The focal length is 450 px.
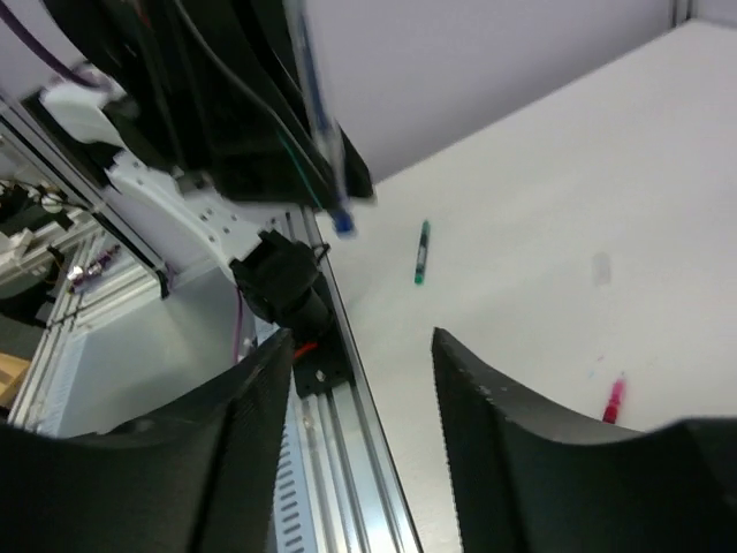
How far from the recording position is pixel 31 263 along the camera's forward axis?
3.733 ft

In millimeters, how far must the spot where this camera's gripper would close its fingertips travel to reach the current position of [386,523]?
316

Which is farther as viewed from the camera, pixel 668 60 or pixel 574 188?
pixel 668 60

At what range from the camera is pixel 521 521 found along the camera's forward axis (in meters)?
0.07

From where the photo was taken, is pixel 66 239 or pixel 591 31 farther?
pixel 66 239

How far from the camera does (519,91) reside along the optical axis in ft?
2.59

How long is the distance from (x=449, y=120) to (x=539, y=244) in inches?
13.82

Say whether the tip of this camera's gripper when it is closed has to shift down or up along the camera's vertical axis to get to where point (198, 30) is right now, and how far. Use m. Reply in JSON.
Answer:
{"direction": "up", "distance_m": 0.115}

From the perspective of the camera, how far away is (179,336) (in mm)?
699

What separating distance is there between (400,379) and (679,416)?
25.3 cm

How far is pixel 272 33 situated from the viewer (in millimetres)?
180

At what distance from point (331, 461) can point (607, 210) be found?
42.6cm

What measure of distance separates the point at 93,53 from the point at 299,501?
404mm

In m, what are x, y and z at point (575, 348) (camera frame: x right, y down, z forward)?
(0.203, 0.069, 0.435)

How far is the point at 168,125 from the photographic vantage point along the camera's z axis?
20.4 centimetres

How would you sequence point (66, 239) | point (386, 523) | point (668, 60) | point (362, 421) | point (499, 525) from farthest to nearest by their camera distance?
1. point (66, 239)
2. point (668, 60)
3. point (362, 421)
4. point (386, 523)
5. point (499, 525)

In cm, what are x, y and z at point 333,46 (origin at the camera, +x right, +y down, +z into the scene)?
(-5.0, -34.6, 67.1)

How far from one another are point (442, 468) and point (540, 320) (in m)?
0.18

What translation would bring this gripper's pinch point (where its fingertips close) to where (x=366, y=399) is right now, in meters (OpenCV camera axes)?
(0.002, 0.112, 0.342)

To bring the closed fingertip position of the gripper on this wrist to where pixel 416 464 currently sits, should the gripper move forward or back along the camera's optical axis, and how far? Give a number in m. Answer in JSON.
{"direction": "forward", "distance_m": 0.272}

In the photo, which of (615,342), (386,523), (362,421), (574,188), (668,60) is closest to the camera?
(386,523)

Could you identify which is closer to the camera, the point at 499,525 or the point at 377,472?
the point at 499,525

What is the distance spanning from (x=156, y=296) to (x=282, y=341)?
75.9 centimetres

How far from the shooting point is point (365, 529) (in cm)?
39.9

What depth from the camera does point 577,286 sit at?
1.577 feet

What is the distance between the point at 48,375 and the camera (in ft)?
2.53

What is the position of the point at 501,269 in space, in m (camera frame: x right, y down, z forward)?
(0.161, -0.010, 0.538)
